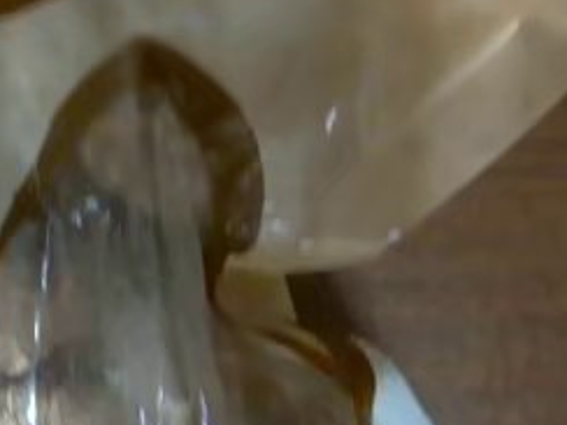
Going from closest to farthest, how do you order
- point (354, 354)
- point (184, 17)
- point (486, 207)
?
point (184, 17) → point (354, 354) → point (486, 207)

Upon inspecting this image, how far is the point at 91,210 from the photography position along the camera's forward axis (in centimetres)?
9.9

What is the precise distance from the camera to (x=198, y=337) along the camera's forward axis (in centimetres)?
10.0

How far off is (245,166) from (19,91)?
1.26 inches

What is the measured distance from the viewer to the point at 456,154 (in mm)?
98

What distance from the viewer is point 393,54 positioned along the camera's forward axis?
0.090m

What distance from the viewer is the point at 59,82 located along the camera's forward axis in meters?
0.095

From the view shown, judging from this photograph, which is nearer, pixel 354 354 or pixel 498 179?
pixel 354 354

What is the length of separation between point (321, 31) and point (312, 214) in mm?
23

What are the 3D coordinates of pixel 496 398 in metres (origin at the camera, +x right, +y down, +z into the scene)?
(0.042, 0.038, 0.161)

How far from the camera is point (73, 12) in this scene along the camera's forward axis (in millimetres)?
91

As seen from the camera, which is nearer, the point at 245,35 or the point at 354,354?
the point at 245,35

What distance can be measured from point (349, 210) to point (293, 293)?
49mm

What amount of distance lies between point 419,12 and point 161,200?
3.8 centimetres

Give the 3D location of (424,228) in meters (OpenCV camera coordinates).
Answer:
(0.026, 0.003, 0.152)

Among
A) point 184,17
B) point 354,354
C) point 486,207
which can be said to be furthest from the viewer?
point 486,207

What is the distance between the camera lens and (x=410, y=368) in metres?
0.154

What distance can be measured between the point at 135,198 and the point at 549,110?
0.309 feet

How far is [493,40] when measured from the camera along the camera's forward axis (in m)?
0.091

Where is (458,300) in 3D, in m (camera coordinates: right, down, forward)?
(0.034, 0.018, 0.156)

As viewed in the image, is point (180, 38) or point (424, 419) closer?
point (180, 38)

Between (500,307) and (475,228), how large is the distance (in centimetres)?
1.7

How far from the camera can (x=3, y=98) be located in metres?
0.097
